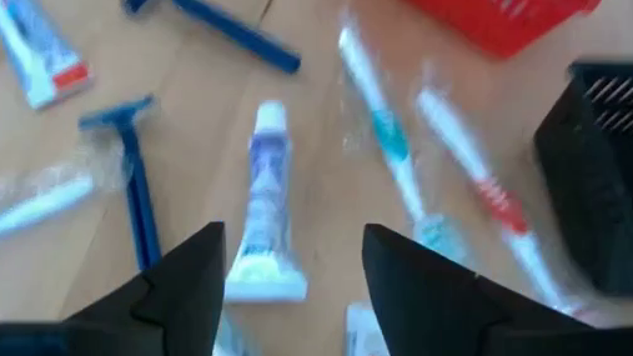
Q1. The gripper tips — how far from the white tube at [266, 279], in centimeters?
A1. 6.9 cm

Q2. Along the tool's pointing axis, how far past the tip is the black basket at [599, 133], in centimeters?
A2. 7.0 cm

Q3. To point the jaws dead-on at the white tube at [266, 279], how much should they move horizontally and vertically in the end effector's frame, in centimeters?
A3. Left 0.8 cm / down 4.7 cm

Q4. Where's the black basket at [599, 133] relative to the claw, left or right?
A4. Right

